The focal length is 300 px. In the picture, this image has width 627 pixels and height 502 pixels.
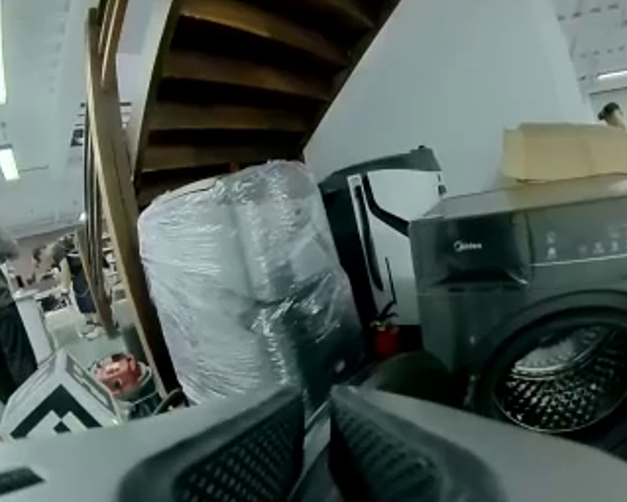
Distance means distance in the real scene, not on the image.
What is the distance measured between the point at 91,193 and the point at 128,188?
2.664 ft

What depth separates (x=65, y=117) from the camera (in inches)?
86.80

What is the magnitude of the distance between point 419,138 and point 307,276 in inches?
45.76

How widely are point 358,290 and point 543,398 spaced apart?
93.1 centimetres

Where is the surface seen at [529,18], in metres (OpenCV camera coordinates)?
(1.111, -1.177, 1.064)

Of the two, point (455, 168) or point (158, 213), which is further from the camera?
point (455, 168)

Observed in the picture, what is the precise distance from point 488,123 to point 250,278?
56.56 inches

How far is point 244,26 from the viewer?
1066 mm

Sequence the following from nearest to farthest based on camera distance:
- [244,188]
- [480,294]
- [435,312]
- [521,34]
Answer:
[480,294], [435,312], [244,188], [521,34]

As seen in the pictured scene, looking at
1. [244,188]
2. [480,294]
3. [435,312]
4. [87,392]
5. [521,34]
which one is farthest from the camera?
[521,34]

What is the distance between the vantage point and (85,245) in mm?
2465

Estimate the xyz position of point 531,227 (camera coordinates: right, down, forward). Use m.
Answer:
(0.344, -0.034, 0.404)

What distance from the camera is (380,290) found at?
4.621ft

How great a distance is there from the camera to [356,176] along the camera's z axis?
1375mm

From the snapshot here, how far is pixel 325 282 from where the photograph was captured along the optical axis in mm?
1019

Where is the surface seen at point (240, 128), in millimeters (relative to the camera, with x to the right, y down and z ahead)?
(-415, -689, 1578)

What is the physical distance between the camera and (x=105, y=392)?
17.1 centimetres

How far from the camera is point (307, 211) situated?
0.97 m

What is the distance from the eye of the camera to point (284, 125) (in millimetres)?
1812

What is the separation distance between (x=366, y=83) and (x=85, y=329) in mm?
3865

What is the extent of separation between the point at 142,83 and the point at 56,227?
503.1cm

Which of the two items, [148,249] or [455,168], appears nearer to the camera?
[148,249]

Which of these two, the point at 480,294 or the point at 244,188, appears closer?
the point at 480,294
